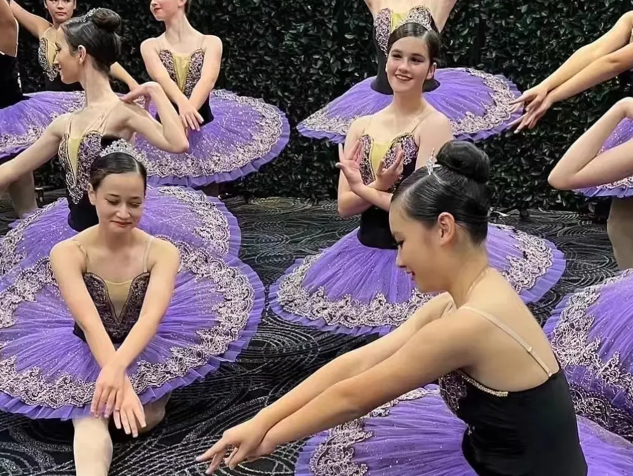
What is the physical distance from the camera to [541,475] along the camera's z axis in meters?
1.32

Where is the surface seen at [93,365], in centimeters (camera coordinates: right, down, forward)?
(-66, 38, 220)

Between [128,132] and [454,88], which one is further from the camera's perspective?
[454,88]

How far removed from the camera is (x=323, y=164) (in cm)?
523

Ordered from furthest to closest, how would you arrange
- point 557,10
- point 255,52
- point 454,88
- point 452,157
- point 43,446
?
point 255,52, point 557,10, point 454,88, point 43,446, point 452,157

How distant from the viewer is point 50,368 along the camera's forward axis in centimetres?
221

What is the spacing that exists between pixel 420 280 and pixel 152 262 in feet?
3.73

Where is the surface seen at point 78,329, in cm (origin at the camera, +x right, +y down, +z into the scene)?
(-75, 29, 232)

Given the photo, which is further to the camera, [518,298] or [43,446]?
[43,446]

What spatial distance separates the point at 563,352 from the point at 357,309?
26.2 inches

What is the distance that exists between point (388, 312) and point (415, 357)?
0.99 metres

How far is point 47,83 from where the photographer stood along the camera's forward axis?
582cm

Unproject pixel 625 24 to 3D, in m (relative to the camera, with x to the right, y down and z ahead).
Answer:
(1.13, -0.78, 2.65)

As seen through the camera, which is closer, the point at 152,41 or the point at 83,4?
the point at 152,41

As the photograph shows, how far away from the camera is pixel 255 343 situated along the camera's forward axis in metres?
3.04

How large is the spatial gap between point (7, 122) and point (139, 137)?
0.65 meters

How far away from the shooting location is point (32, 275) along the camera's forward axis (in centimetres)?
259

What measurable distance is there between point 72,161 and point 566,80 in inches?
67.1

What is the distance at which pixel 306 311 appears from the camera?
240 centimetres

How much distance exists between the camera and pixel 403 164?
238cm

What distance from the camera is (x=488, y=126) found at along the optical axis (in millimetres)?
2988

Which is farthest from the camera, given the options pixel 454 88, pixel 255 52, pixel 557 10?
pixel 255 52

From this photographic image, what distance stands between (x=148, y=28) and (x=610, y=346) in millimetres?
4483
